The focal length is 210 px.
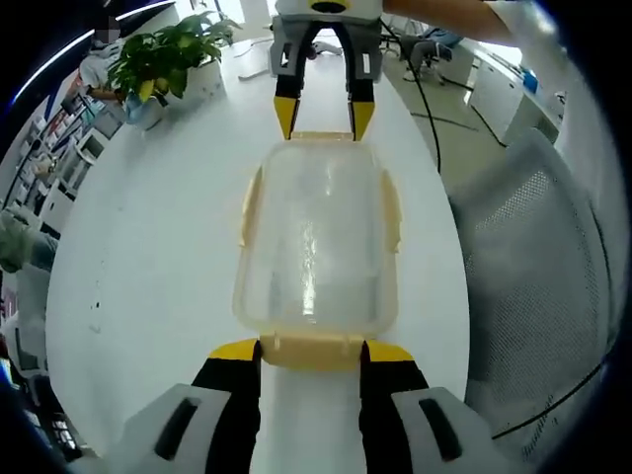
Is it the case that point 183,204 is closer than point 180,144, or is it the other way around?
point 183,204

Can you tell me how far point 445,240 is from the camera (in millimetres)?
221

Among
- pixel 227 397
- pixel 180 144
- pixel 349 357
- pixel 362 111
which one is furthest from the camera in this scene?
pixel 180 144

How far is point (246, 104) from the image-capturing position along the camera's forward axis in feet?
1.273

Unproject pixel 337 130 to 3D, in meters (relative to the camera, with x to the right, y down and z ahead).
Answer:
(0.039, -0.190, 0.312)

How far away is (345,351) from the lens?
108 millimetres

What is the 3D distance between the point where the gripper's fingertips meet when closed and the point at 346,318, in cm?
6.9

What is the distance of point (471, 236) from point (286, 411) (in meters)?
0.303

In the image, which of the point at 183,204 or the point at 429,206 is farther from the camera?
the point at 183,204

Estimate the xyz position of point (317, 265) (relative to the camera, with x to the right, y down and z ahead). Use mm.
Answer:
(4, 20, 197)

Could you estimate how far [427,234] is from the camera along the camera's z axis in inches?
8.92

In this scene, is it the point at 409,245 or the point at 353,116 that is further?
the point at 409,245

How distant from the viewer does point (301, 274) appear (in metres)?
0.197

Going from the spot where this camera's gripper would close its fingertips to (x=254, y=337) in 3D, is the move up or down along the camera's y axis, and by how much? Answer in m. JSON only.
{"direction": "down", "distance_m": 0.046}

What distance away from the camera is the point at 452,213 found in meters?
0.245

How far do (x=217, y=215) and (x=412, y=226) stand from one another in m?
0.252

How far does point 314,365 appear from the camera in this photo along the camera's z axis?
0.111 metres

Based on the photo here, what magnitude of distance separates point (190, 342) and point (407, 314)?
0.250 metres

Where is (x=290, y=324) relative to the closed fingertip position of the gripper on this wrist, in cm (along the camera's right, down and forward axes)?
(-1.9, 2.4, 6.0)

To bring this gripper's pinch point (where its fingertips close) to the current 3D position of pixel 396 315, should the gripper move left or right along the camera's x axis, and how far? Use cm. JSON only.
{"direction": "right", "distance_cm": 8.7}

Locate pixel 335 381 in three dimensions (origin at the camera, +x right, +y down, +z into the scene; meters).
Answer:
(0.021, 0.136, 0.174)

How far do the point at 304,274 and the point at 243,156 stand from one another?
0.749 feet

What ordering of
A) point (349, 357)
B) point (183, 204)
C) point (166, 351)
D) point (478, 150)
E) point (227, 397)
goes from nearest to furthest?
point (227, 397) → point (349, 357) → point (166, 351) → point (183, 204) → point (478, 150)

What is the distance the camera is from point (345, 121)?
1.054ft

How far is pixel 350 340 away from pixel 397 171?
24.5 centimetres

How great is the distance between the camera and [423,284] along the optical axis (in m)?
0.204

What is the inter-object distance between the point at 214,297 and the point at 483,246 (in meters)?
0.336
